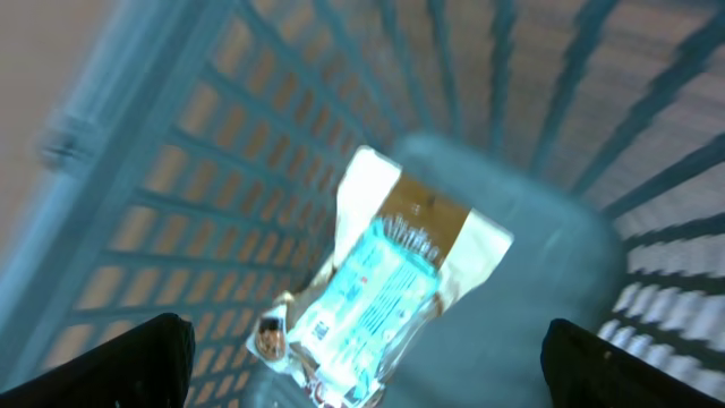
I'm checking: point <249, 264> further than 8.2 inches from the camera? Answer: yes
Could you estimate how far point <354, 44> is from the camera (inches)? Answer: 9.4 inches
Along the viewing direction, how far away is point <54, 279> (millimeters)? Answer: 172 millimeters
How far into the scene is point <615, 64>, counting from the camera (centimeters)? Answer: 15.0 centimeters
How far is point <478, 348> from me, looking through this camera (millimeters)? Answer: 312 millimeters
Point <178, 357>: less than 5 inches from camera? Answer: yes
